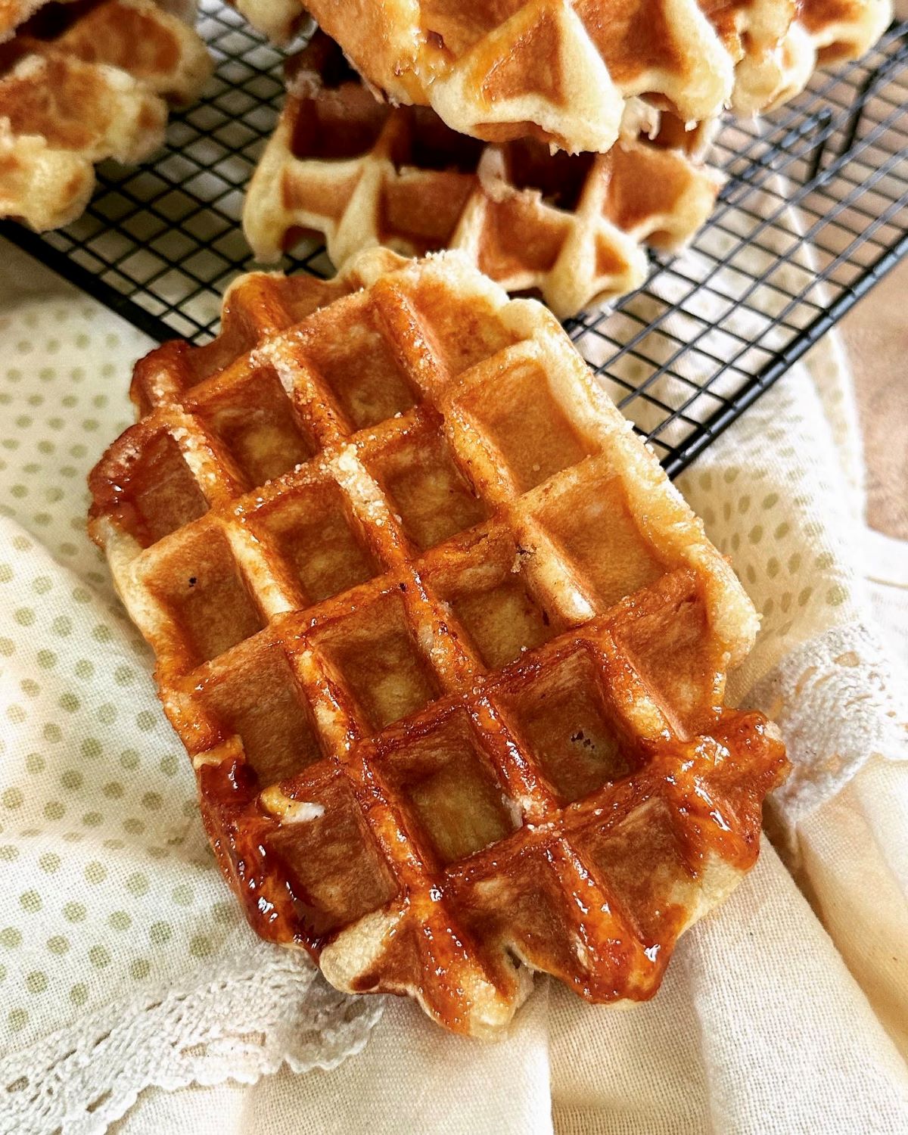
The width of the liege waffle seen at [436, 640] is 8.1cm.
